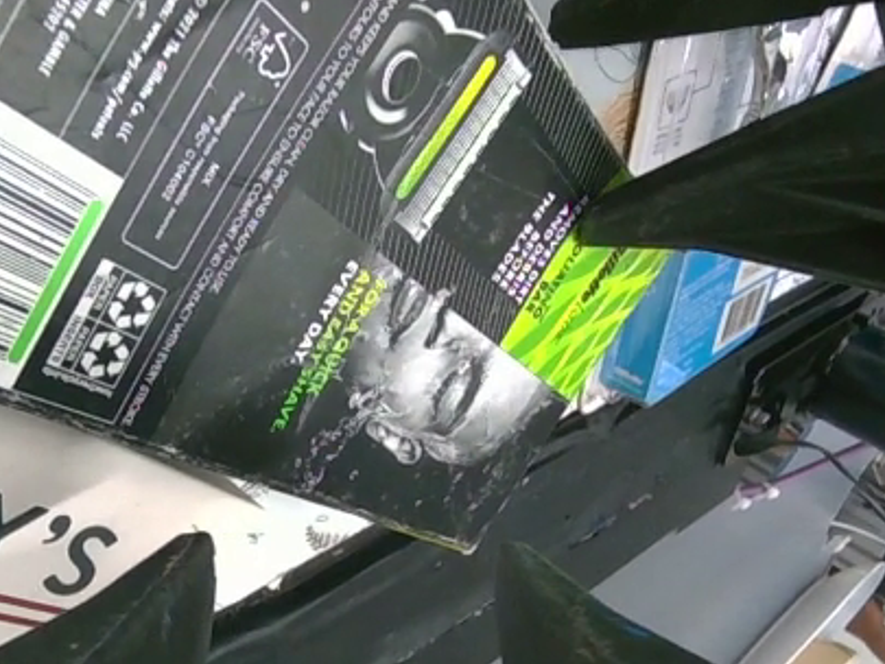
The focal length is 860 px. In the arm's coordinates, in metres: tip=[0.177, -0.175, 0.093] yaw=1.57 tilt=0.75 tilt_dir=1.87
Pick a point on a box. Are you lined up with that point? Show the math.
Box: at (248, 184)
Where the gripper would land if lowered vertically: (267, 488)
Gap right in the picture ≈ 0.001 m
Gap up in the picture ≈ 0.059 m
Picture right, in the arm's axes = (cos(yaw), sin(yaw)) = (cos(1.57), sin(1.57)) = (0.001, 1.000)
Picture up, in the arm's axes = (-sin(yaw), cos(yaw)) = (-1.000, 0.001)
Move = gap right × picture right + gap up × picture up = 0.001 × (0.001, 1.000) + 0.059 × (-1.000, 0.001) = (-0.059, 0.001) m
Target = tip + move = (0.177, -0.175) + (-0.059, 0.001) = (0.118, -0.174) m
Distance to move = √((-0.059)² + 0.001²) = 0.059 m
Lined up (within 0.02 m)? 0.059 ≥ 0.02, so no
